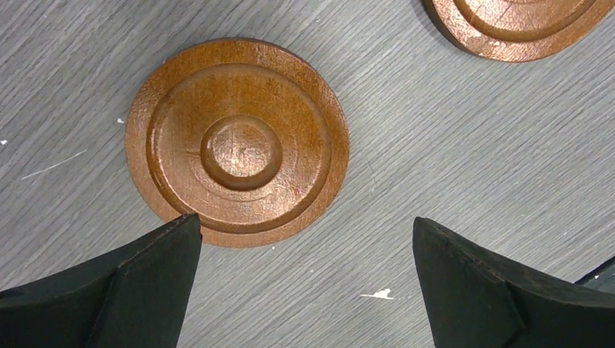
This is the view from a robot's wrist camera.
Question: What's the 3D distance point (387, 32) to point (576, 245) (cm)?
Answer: 20.3 cm

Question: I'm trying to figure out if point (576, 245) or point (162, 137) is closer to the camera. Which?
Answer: point (162, 137)

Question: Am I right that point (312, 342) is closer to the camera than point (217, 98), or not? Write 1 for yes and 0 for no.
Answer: 0

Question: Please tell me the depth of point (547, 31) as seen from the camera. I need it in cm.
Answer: 18.8 cm

